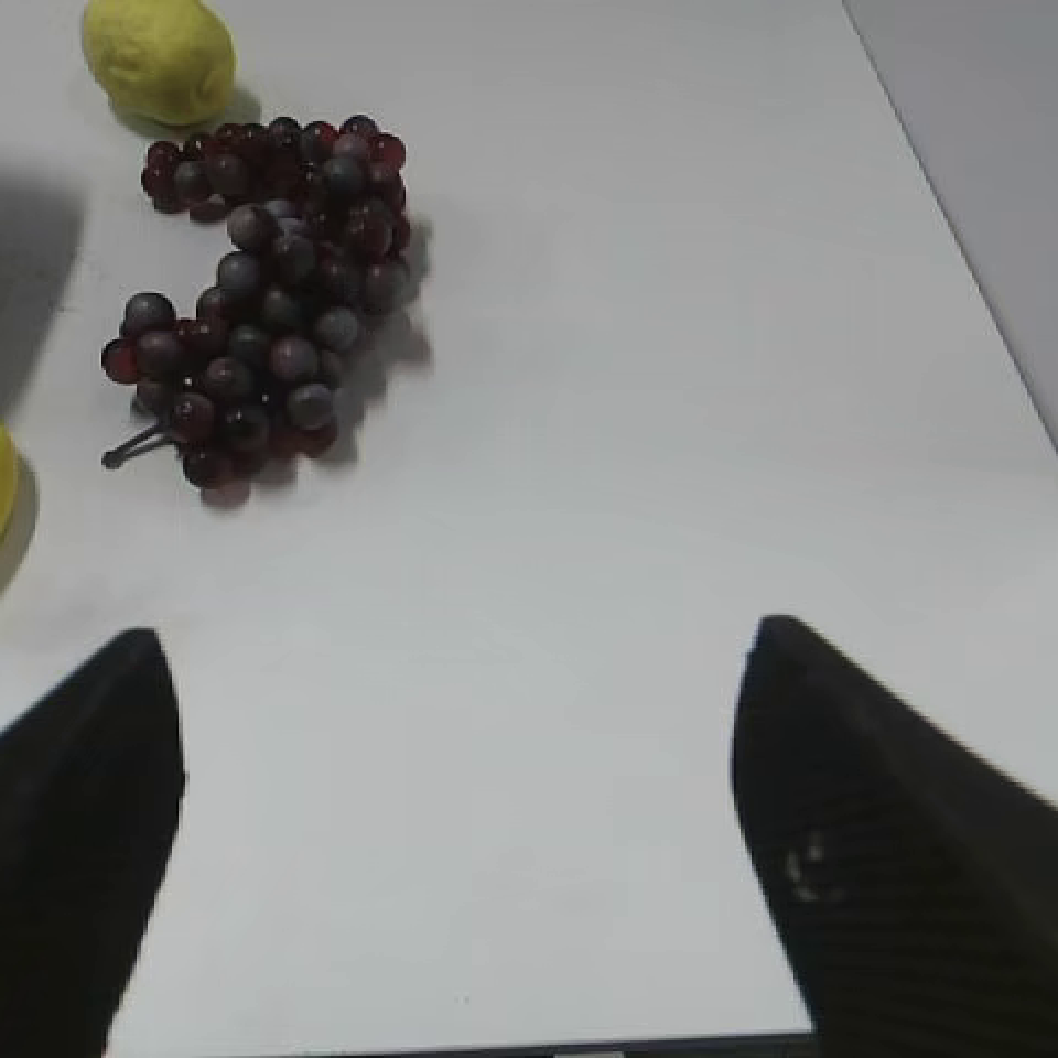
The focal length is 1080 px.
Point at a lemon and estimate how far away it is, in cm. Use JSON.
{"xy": [159, 56], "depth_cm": 46.8}
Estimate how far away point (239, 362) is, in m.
0.382
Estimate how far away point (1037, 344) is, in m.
0.429
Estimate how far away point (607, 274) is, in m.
0.463
